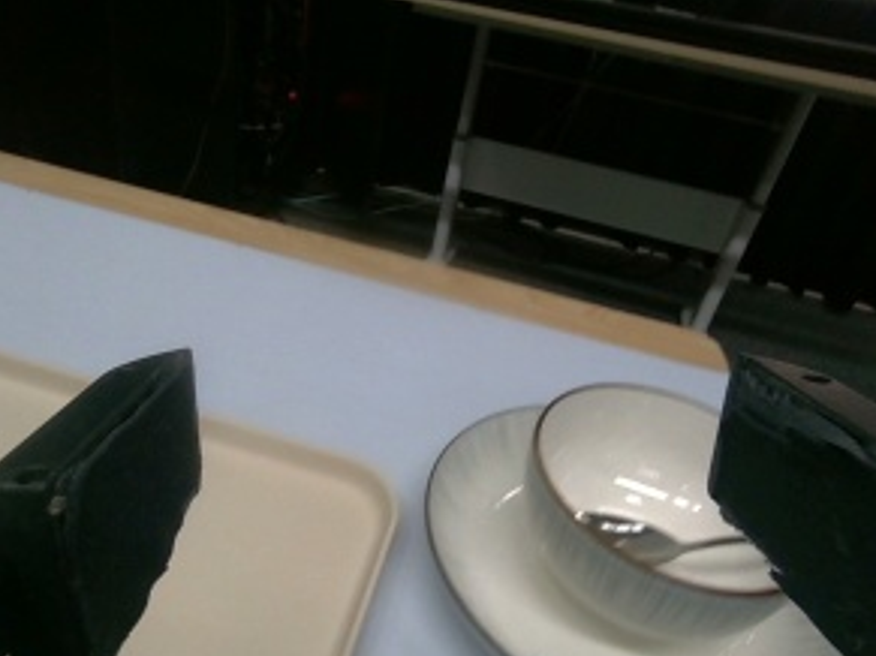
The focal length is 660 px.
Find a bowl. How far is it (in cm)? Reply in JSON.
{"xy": [624, 437], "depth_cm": 30.8}
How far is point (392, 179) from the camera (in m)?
2.242
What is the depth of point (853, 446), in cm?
7.0
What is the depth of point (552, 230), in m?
2.230
